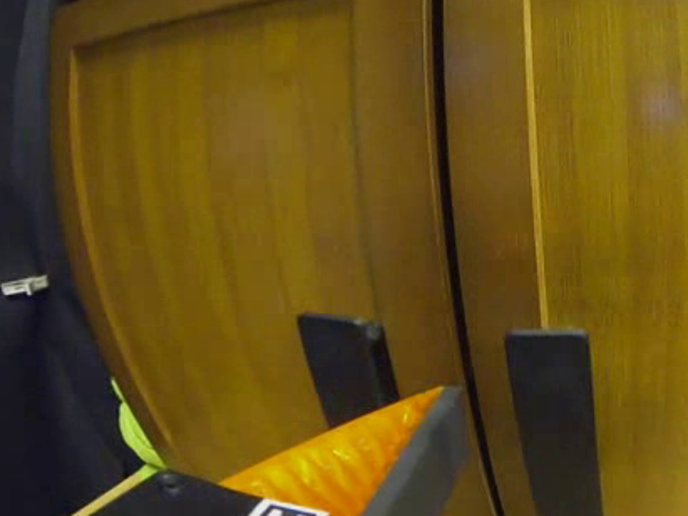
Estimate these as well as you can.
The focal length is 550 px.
The distance of the surface at column 328, row 402 from the surface at column 498, row 392 is about 74 millimetres.
The distance of the surface at column 662, row 350 from the surface at column 559, row 412 is about 53 millimetres.
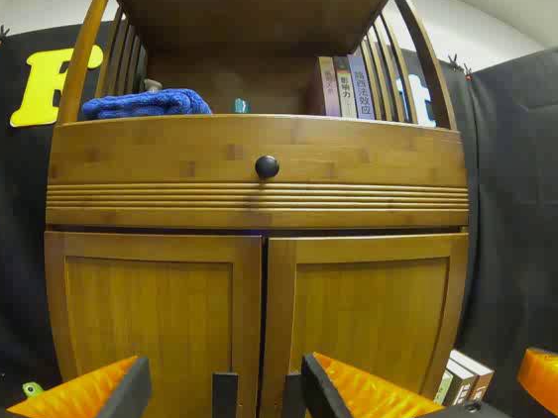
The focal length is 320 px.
The distance of the blue cloth at column 145, row 103 from the surface at column 312, row 370 is about 424 millimetres.
The distance of the round dark knob at column 267, row 166 from the surface at column 191, row 84 is about 572 millimetres.
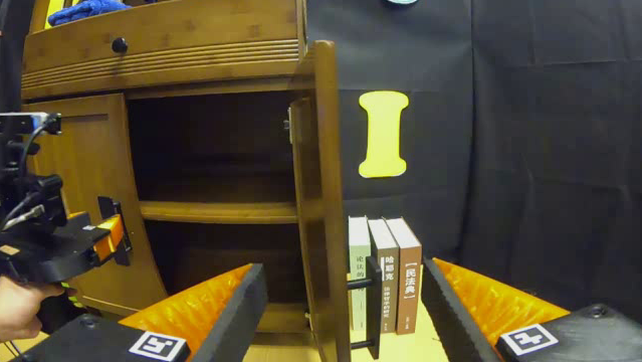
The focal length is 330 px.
The distance of the surface at column 233, row 130 from the surface at column 566, row 208 is about 954 millimetres.
The distance of the surface at column 203, row 156 from the surface at column 583, row 152 is about 1024 millimetres.
